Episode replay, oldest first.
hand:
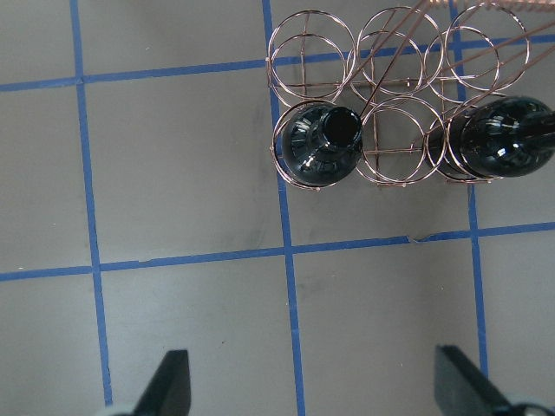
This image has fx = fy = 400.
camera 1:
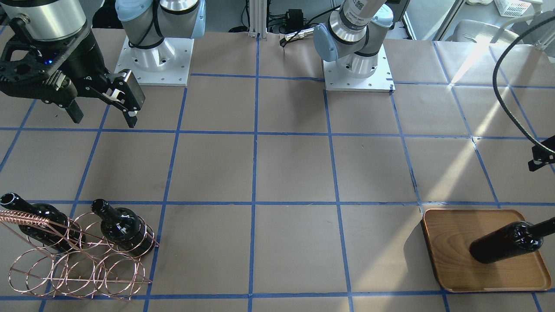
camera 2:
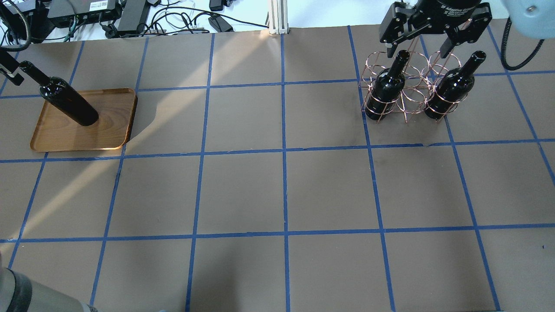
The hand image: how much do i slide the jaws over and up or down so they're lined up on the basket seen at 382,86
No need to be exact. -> right: 12 centimetres; up: 18 centimetres
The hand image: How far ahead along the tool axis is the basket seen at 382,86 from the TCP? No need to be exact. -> 36 centimetres
